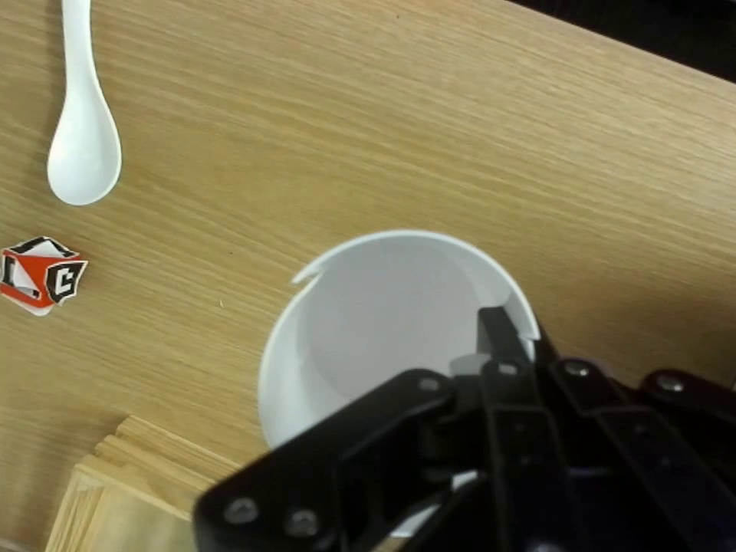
Let me know the depth of the mug at (395, 307).
7.8 inches
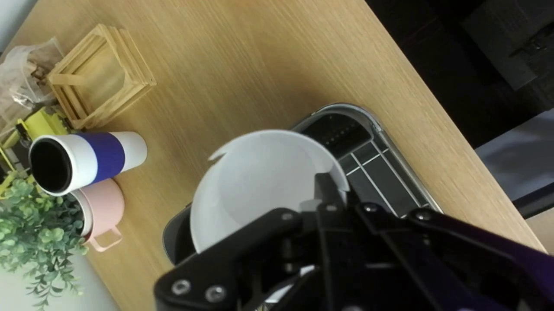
Let me know the depth of the open mug at (264, 172).
7.8 inches
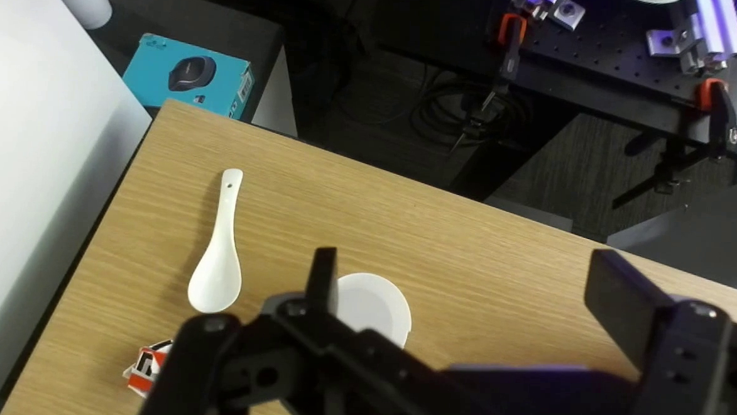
Let me know the depth of the spot at pixel (144, 225).
16.6 inches
